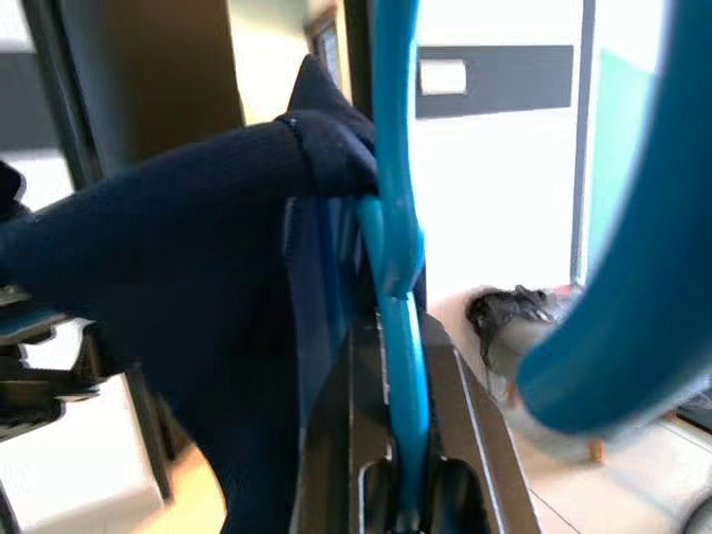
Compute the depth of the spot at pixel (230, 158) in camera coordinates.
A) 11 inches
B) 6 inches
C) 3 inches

C

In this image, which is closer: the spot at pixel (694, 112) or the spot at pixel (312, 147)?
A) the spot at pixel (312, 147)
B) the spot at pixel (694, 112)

B

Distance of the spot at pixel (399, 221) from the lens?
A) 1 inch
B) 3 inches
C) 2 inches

B

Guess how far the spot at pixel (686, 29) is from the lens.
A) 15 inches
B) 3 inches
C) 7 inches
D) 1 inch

B

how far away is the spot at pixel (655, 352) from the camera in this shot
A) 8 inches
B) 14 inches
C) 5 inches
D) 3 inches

D

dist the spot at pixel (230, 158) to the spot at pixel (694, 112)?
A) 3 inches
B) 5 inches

A

